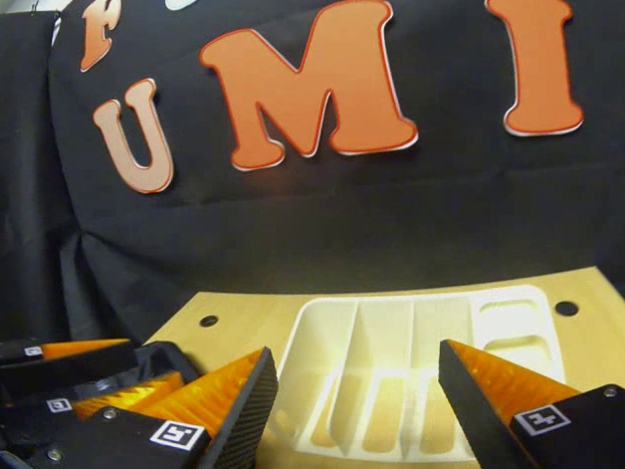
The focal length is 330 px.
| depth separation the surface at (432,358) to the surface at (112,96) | 168mm |
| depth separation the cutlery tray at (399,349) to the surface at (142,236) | 394mm |
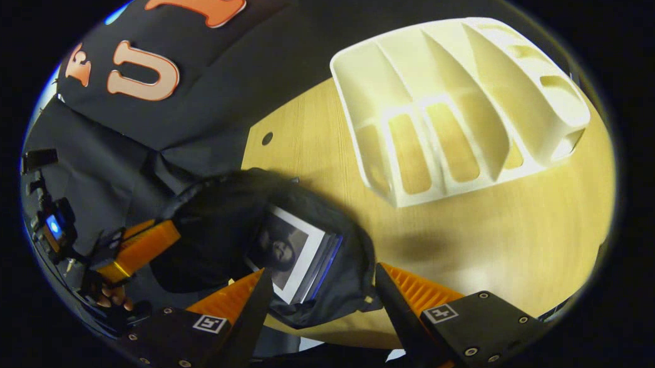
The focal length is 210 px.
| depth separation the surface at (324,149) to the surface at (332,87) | 70mm |
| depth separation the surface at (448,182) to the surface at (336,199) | 121mm |
